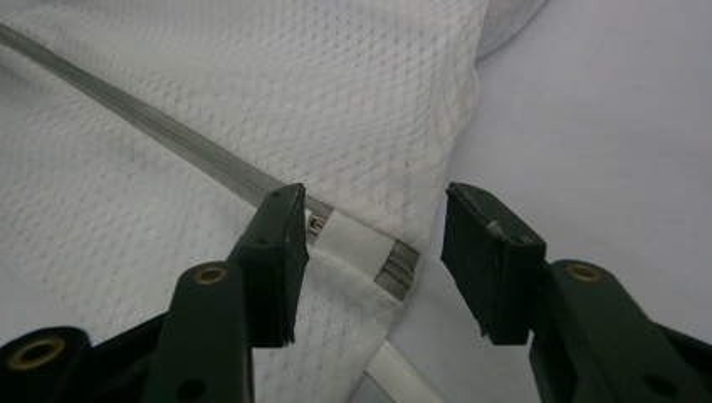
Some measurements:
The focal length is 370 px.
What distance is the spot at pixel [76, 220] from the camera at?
around 15.9 centimetres

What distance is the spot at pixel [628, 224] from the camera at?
around 13.0 centimetres

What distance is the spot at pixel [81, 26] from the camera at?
around 21.7 centimetres

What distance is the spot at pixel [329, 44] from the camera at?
around 18.5 centimetres

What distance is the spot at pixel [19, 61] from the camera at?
around 21.0 centimetres

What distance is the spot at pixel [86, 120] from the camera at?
around 18.2 centimetres

